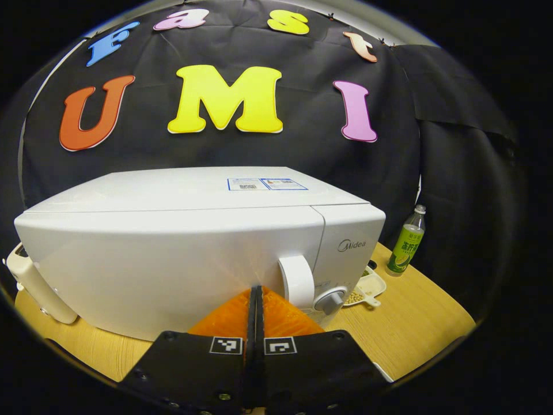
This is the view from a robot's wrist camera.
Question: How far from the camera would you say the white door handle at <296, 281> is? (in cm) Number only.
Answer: 11.7

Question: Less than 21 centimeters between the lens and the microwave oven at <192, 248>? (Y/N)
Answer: Y

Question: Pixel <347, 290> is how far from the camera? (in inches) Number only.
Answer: 6.8

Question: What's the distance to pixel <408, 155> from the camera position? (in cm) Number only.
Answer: 64.1

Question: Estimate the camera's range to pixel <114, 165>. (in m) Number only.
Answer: 0.372

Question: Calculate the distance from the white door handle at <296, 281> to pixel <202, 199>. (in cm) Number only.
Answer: 10.3

